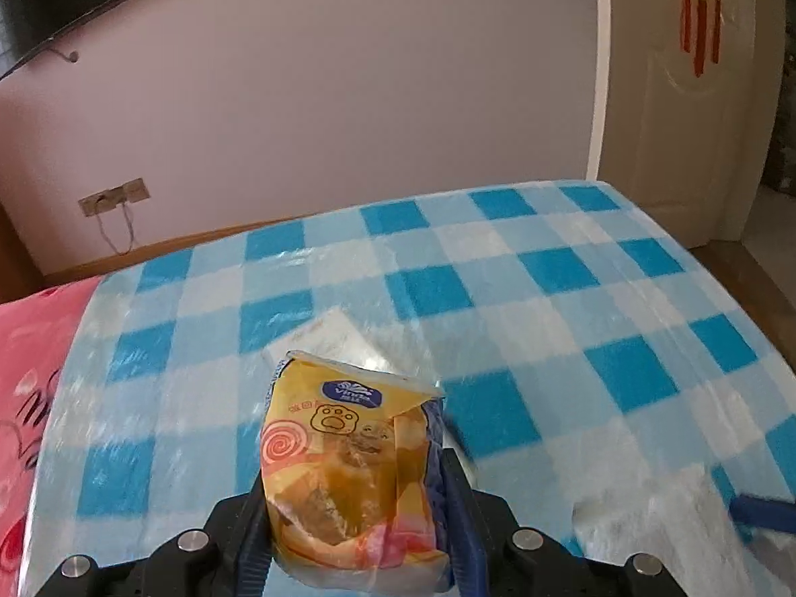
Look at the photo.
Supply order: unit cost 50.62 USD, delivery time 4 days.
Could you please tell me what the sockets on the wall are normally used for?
They are normally used to supply electrical devices with power.
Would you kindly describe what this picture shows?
A dark gripper holds a yellow plastic packet above a table with a blue and white checked cover, in a room with a pale wall and a door.
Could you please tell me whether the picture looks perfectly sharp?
No, it looks rather soft and slightly blurry.
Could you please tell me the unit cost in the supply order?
The unit cost is 50.62 USD.
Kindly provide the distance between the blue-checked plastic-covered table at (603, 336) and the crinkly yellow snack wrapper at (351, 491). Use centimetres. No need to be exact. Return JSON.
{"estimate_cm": 24}
